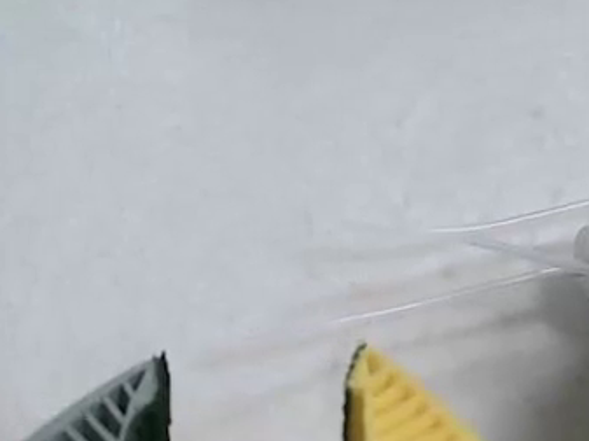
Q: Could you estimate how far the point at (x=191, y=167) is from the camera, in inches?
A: 11.7 in
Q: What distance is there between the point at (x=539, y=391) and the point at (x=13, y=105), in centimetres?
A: 23.7 cm
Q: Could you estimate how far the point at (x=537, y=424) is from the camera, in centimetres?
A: 21.7 cm
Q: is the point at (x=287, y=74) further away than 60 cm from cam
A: no
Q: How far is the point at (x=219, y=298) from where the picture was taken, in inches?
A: 9.9 in
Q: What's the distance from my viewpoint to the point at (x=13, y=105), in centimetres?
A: 33.2 cm
